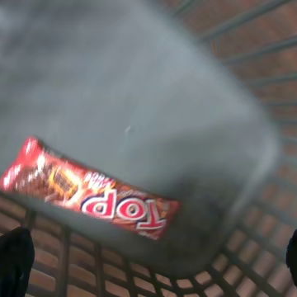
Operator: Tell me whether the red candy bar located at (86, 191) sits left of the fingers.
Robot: yes
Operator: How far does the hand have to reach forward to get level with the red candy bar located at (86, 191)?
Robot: approx. 0.148 meters
